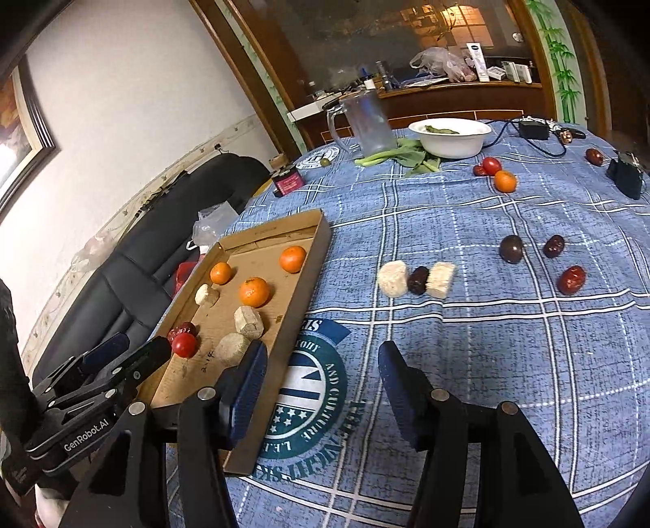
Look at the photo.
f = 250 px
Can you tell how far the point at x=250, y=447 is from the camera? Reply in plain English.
The point at x=250, y=447 is at a depth of 150 mm.
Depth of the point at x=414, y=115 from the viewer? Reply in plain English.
Measured from the camera, the point at x=414, y=115 is 773 mm away.
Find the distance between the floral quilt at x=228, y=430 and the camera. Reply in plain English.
This image doesn't seem to have a floral quilt in it.
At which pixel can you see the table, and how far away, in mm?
x=508, y=345, 139 mm
